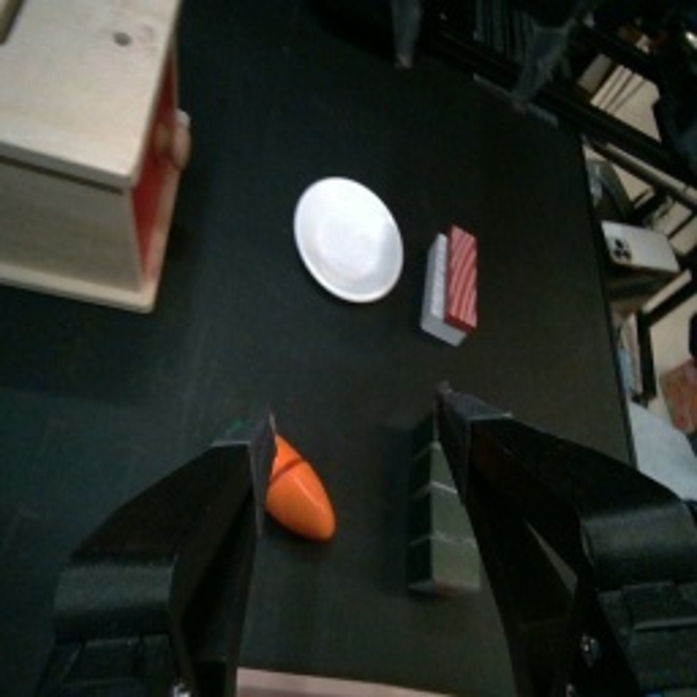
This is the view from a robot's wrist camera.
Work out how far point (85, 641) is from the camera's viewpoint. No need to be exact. Around 0.07m.
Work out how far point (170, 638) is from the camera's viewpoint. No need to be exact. Around 0.07m.
